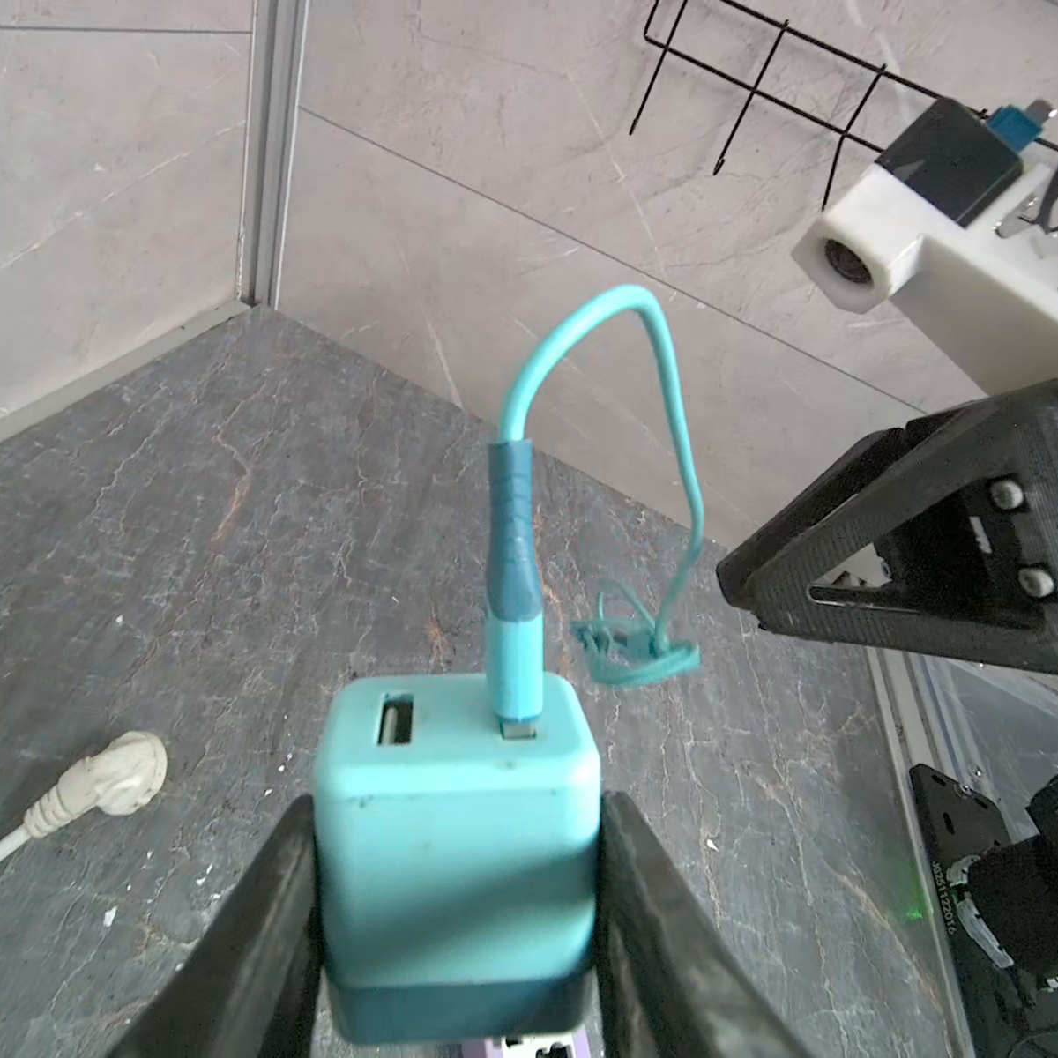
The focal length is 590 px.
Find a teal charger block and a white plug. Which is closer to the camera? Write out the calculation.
Teal charger block: at (456, 813), depth ≈ 7.9 cm
White plug: at (115, 780), depth ≈ 27.2 cm
Comparison: 7.9 < 27.2
Answer: teal charger block
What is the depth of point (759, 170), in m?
0.50
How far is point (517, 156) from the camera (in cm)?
55.3
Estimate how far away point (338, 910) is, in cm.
8.1
